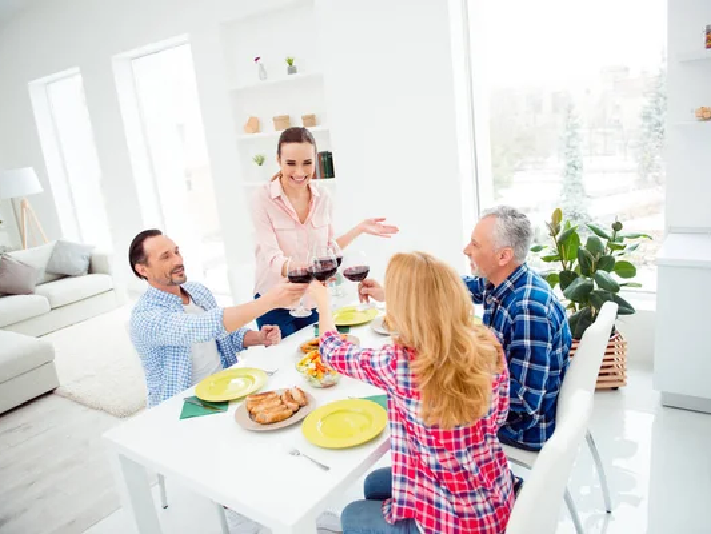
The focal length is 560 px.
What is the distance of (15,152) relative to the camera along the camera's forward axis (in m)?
7.12

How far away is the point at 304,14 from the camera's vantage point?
413 centimetres

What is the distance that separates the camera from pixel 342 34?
151 inches

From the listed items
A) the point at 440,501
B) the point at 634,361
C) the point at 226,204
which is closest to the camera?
the point at 440,501

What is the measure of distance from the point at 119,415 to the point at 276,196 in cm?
181

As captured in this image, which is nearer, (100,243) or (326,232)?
(326,232)

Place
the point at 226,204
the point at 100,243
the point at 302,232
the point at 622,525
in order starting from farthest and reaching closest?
the point at 100,243 > the point at 226,204 > the point at 302,232 > the point at 622,525

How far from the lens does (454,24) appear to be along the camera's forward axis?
136 inches

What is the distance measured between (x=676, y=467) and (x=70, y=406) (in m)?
3.38

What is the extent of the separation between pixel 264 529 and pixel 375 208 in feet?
7.81

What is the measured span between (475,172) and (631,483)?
7.28ft

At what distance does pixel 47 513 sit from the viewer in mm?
2533

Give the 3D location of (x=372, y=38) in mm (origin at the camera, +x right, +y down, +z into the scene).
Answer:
(115, -1507, 3713)

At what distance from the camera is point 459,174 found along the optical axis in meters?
3.61

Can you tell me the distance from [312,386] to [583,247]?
1.92 metres

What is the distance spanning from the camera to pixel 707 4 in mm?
2602

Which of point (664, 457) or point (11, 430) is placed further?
point (11, 430)

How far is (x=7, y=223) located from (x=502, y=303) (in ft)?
24.7

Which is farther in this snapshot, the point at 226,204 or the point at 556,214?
the point at 226,204

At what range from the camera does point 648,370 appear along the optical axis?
3.09 m

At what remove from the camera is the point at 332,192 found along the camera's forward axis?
4439mm

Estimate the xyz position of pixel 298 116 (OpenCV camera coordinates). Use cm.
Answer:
(-45, -118, 443)

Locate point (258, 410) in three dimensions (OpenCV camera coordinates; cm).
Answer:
(-26, 39, 153)
